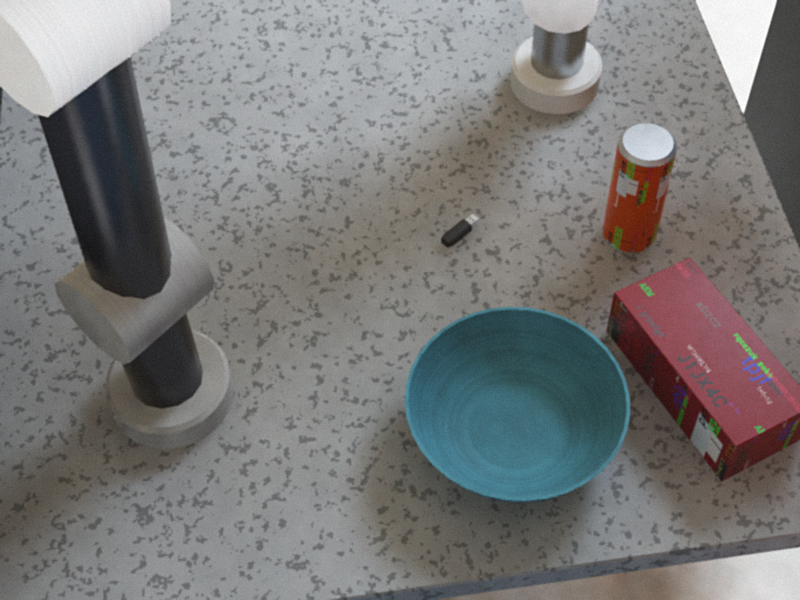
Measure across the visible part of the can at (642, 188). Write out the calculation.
Real span ≈ 5.1 cm
Edge pixels: (611, 181), (665, 194)
Span in pixels = √((665 - 611)² + (194 - 181)²) = 56 px
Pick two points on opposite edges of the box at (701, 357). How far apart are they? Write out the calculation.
Real span ≈ 18.8 cm
Edge pixels: (642, 279), (774, 452)
Span in pixels = √((774 - 642)² + (452 - 279)²) = 218 px
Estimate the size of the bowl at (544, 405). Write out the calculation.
Real span ≈ 19.0 cm
Edge pixels: (405, 405), (629, 405)
Span in pixels = 629 - 405 = 224 px
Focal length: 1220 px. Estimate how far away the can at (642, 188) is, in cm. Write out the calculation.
Distance = focal length × real span / span in pixels = 1220 × 5.1 / 56 = 111.1 cm
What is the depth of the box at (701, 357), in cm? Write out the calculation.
Distance = focal length × real span / span in pixels = 1220 × 18.8 / 218 = 105.2 cm
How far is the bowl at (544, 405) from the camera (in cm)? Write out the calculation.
Distance = focal length × real span / span in pixels = 1220 × 19.0 / 224 = 103.5 cm
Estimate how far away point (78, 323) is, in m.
0.978
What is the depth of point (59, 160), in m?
0.793
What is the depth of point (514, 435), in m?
1.072
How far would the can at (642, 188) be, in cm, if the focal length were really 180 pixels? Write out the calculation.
Distance = focal length × real span / span in pixels = 180 × 5.1 / 56 = 16.4 cm
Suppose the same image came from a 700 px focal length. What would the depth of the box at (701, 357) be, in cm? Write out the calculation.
Distance = focal length × real span / span in pixels = 700 × 18.8 / 218 = 60.4 cm
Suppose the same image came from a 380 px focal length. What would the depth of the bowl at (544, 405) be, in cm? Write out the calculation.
Distance = focal length × real span / span in pixels = 380 × 19.0 / 224 = 32.2 cm
